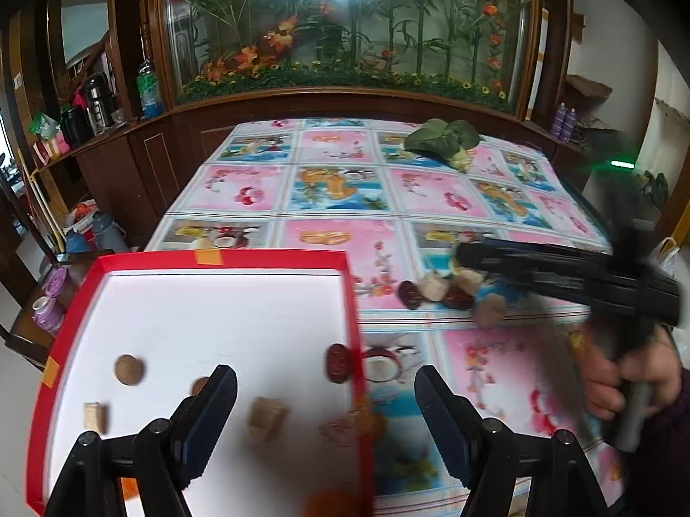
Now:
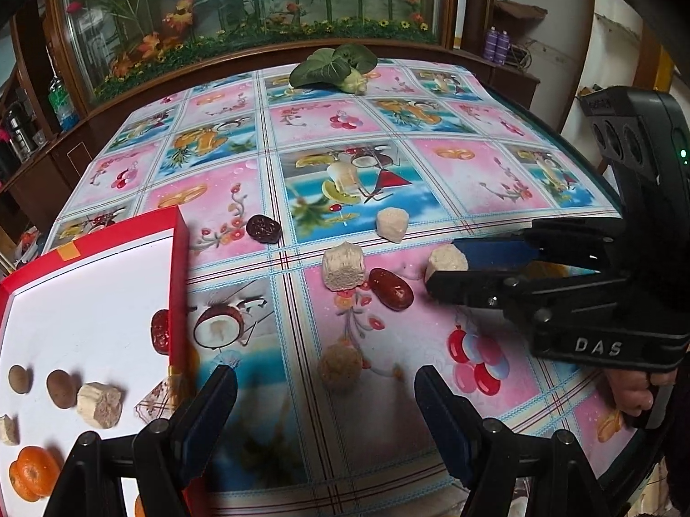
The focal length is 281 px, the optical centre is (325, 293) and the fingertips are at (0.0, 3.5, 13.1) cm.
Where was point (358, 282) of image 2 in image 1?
[479, 348]
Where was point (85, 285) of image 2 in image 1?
[226, 295]
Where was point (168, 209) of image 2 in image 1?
[334, 253]
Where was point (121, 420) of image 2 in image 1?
[286, 434]
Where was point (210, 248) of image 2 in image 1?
[364, 296]
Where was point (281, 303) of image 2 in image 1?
[428, 355]
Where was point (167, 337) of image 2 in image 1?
[346, 368]
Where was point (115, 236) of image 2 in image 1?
[270, 259]
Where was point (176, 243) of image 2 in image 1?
[348, 288]
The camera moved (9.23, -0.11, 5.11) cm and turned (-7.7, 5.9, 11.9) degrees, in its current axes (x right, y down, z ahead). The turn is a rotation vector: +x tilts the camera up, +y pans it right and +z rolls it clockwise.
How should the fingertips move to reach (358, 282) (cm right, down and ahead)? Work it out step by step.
Match in image 1: (479, 348)
Lens distortion: too large to triangulate
Estimated depth ≈ 16.8 cm
Right of the camera = (x - centre x) · depth / focal length = (358 - 325) · 16.8 / 281 = 2.0 cm
Down from the camera = (y - centre y) · depth / focal length = (282 - 293) · 16.8 / 281 = -0.7 cm
Offset = (right, down, depth) - fingertips = (2.0, -0.7, 16.8) - (0.0, 3.5, 13.1) = (2.0, -4.2, 3.7) cm
Between the fingers? no
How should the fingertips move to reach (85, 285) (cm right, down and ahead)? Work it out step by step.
Match in image 1: (226, 295)
Lens distortion: too large to triangulate
Estimated depth ≈ 17.3 cm
Right of the camera ≈ -20.5 cm
Down from the camera ≈ -0.7 cm
Offset = (right, down, depth) - fingertips = (-20.5, -0.7, 17.3) - (0.0, 3.5, 13.1) = (-20.5, -4.2, 4.2) cm
Between the fingers? no
